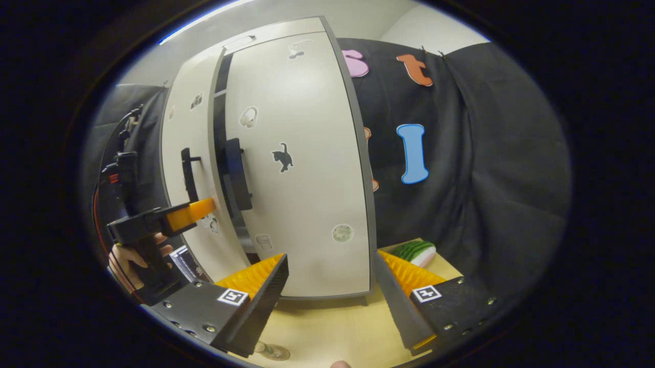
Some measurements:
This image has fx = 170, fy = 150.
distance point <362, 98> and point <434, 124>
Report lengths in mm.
367 millimetres
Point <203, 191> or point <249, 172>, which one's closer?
point <203, 191>
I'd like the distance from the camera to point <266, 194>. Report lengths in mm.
291 millimetres
